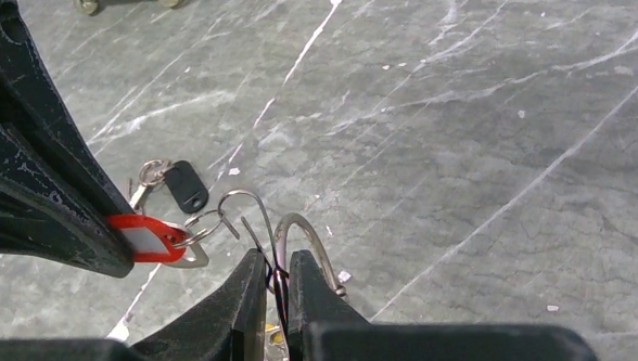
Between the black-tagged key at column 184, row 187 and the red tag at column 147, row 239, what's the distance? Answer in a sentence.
The distance separating the black-tagged key at column 184, row 187 and the red tag at column 147, row 239 is roughly 18.3 centimeters.

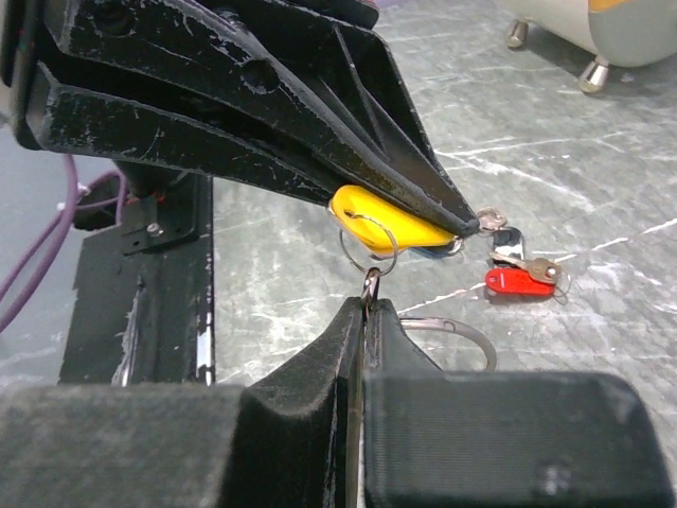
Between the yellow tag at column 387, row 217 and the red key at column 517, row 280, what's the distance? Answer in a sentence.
The distance separating the yellow tag at column 387, row 217 and the red key at column 517, row 280 is roughly 21.2 centimeters.

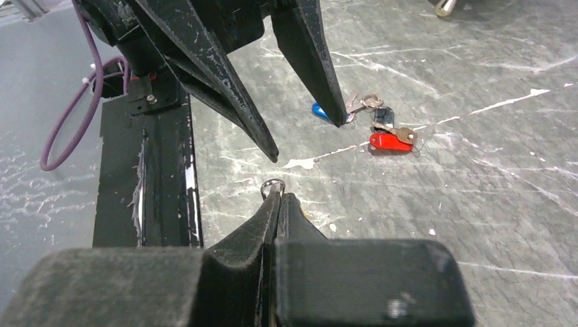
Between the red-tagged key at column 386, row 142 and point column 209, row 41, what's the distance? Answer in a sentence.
The distance separating the red-tagged key at column 386, row 142 and point column 209, row 41 is roughly 25.1 centimeters.

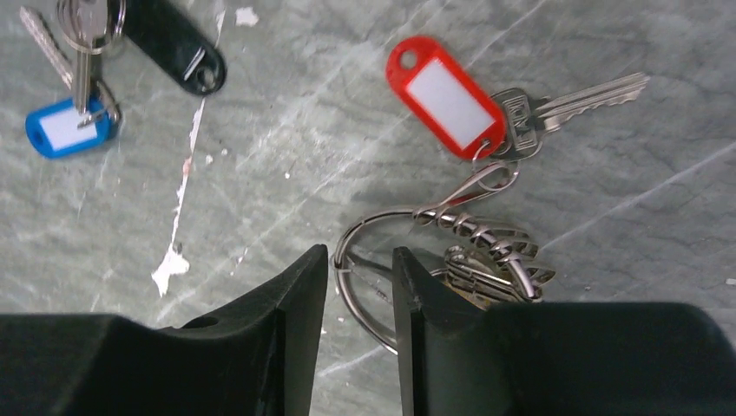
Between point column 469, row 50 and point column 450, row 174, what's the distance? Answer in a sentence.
The distance separating point column 469, row 50 and point column 450, row 174 is roughly 4.4 centimeters.

